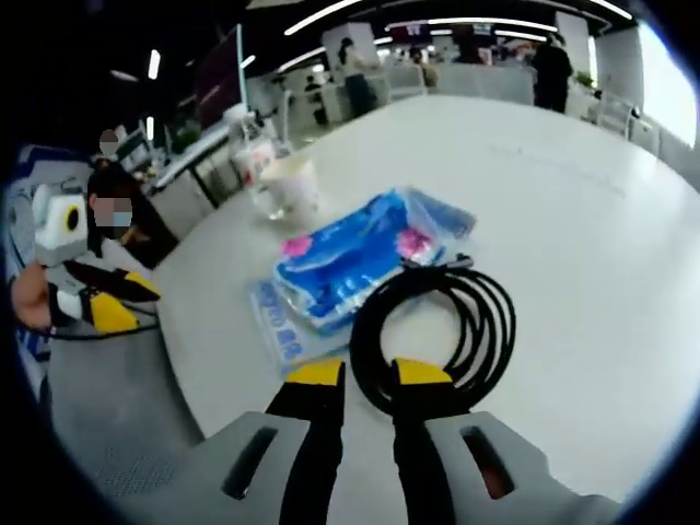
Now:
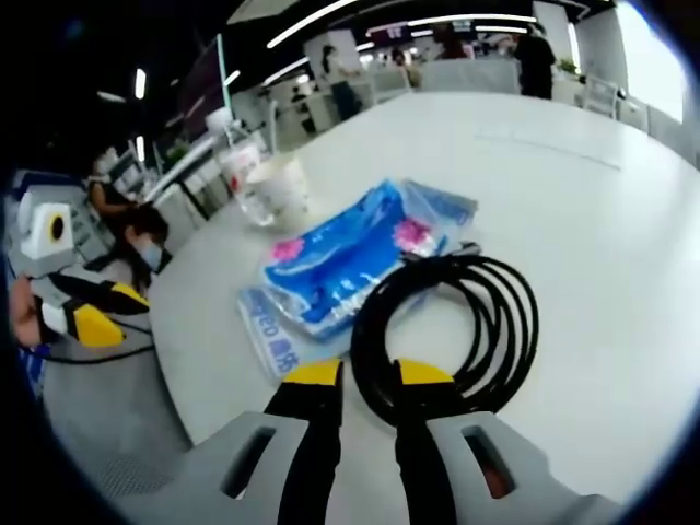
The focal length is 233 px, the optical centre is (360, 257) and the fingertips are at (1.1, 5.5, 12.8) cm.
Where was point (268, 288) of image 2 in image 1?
[278, 282]
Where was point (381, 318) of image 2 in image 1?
[379, 317]
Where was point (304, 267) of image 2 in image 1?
[312, 266]
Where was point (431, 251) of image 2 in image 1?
[428, 260]
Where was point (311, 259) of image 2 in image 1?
[319, 259]
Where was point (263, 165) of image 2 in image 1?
[276, 163]
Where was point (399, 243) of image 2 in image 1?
[400, 250]
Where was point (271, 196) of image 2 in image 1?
[284, 194]
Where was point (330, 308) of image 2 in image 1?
[334, 305]
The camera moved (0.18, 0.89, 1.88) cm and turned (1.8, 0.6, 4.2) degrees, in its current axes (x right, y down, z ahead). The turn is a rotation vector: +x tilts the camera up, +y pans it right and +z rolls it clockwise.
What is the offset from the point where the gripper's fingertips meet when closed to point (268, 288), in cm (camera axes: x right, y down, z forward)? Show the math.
In image 1: (278, 282)
Lens distortion: too large to triangulate
Estimated depth ≈ 15.7 cm
Right of the camera ≈ -6.6 cm
Down from the camera ≈ 2.2 cm
From the fingertips = (right, down, depth) - fingertips = (-6.6, 2.2, 15.7) - (1.1, 5.5, 12.8) = (-7.7, -3.3, 2.9) cm
Between the fingers? no
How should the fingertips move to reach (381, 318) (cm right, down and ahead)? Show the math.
In image 1: (379, 317)
Lens distortion: small
Without the rotation = (379, 317) rotated by (-1.8, -0.6, -4.2) degrees = (381, 323)
Shift in y = 323 - 318 = 5 px, too small to triangulate
Estimated depth ≈ 14.3 cm
Right of the camera = (x - centre x) * depth / focal length = (381 - 360) * 14.3 / 233 = 1.3 cm
Down from the camera = (y - centre y) * depth / focal length = (318 - 257) * 14.3 / 233 = 3.7 cm
From the fingertips = (right, down, depth) - fingertips = (1.3, 3.7, 14.3) - (1.1, 5.5, 12.8) = (0.2, -1.8, 1.5) cm
Between the fingers? no
